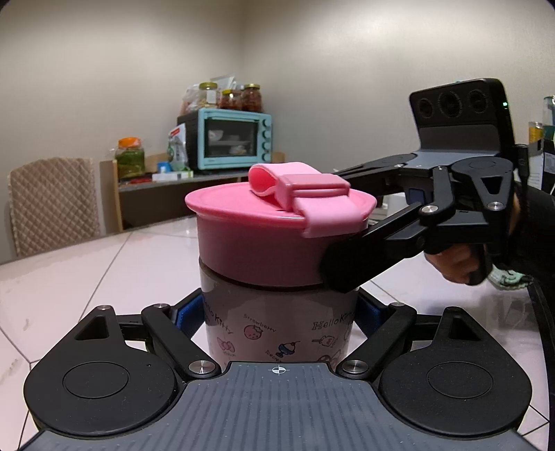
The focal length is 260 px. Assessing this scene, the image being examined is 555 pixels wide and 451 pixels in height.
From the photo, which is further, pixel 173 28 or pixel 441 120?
pixel 173 28

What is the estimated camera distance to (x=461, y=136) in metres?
0.140

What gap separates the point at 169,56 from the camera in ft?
3.610

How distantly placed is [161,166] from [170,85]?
0.462m

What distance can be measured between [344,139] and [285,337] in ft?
3.729

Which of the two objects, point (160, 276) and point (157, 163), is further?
point (157, 163)

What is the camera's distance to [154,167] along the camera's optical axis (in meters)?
1.201

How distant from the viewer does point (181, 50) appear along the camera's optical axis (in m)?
1.140

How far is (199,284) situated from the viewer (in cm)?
31.0

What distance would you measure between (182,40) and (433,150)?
153.4cm

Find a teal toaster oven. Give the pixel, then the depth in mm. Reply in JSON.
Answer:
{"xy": [228, 139], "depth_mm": 1230}

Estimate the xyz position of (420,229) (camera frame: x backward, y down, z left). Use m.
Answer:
(-0.086, 0.001, -0.054)

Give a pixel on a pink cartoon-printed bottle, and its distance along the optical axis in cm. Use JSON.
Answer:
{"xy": [277, 330], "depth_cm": 9.3}

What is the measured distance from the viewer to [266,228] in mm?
82

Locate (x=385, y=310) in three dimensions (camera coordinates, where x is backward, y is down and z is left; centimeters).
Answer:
(-9.8, 3.5, -4.6)

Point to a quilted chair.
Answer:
[51, 201]

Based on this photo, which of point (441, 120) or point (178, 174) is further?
point (178, 174)

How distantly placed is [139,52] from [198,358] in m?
1.489

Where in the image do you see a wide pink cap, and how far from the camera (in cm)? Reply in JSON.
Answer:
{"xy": [263, 236], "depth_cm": 8.2}

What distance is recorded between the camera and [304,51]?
1114mm

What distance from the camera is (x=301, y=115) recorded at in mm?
1219
